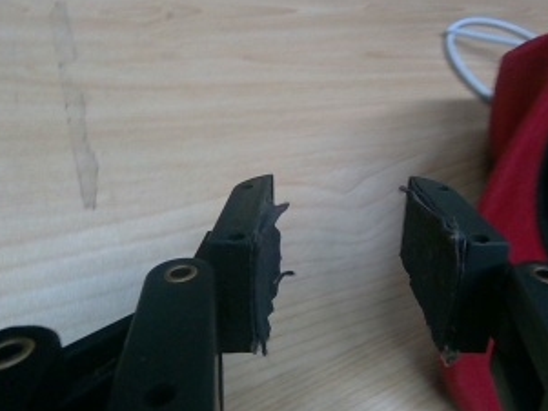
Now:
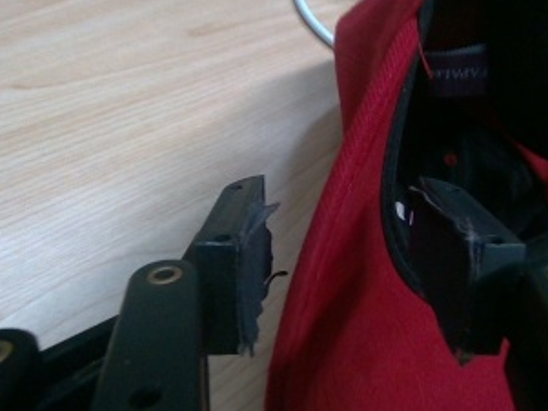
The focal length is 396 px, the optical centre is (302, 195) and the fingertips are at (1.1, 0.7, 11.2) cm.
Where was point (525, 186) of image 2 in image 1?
out of view
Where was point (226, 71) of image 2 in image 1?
[390, 85]
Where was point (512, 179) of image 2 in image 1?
out of view
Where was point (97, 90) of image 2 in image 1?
[298, 73]
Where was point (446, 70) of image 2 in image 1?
out of view
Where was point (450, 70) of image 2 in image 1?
out of view
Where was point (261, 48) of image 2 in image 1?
[418, 76]
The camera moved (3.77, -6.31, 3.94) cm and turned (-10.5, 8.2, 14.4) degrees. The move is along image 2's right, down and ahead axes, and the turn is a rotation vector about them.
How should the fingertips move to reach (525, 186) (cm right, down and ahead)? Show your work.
Same point in image 1: out of view, so can't triangulate
Depth ~ 20.9 cm
Right of the camera = (x - centre x) * depth / focal length = (525 - 302) * 20.9 / 396 = 11.8 cm
Down from the camera = (y - centre y) * depth / focal length = (186 - 195) * 20.9 / 396 = -0.5 cm
From the fingertips = (right, down, depth) - fingertips = (11.8, -0.5, 20.9) - (1.1, 0.7, 11.2) = (10.7, -1.2, 9.7) cm
Between the fingers? no
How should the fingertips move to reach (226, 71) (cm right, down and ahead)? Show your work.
Same point in image 1: (390, 85)
Lens distortion: small
Without the rotation = (390, 85) rotated by (10.5, -8.2, -14.4) degrees = (296, -8)
Shift in y = -8 - 71 = -79 px
Pixels from centre = -8 - 195 = -203 px
Depth = (focal length * move down - pixels from centre * move ahead) / shift = (396 * (-6.31) - (-203) * 3.94) / (-79) = (-2498.76 - (-799.82)) / (-79) = -1698.94 / (-79) = 21.5 cm
Right of the camera = (x - centre x) * depth / focal length = (226 - 302) * 21.5 / 396 = -4.1 cm
Down from the camera = (y - centre y) * depth / focal length = (71 - 195) * 21.5 / 396 = -6.7 cm
From the fingertips = (right, down, depth) - fingertips = (-4.1, -6.7, 21.5) - (1.1, 0.7, 11.2) = (-5.2, -7.4, 10.3) cm
Between the fingers? no
